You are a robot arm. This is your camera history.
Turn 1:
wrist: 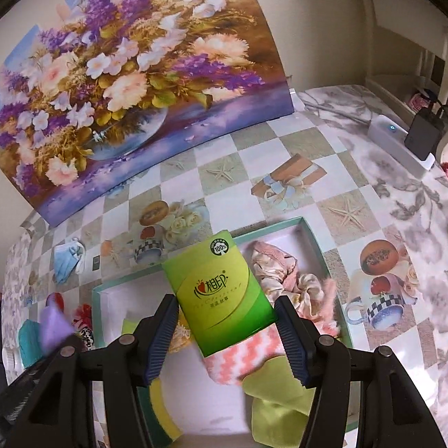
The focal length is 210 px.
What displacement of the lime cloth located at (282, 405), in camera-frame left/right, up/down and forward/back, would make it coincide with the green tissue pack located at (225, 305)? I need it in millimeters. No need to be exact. left 44 millimeters, up 89 millimeters, back 12 millimeters
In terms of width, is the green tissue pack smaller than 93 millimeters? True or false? true
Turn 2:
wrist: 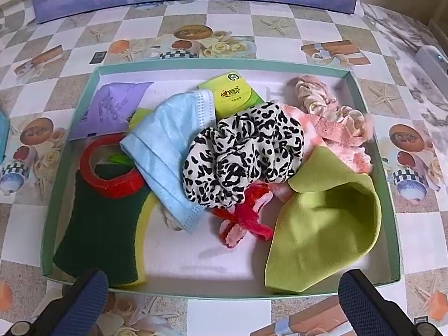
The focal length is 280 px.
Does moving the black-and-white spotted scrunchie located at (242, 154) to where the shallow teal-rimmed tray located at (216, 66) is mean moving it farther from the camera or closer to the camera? farther
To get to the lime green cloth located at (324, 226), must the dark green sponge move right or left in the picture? right
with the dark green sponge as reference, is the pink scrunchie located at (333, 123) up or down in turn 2 up
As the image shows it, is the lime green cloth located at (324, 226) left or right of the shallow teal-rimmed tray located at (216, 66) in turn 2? right
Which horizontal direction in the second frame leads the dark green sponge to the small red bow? right
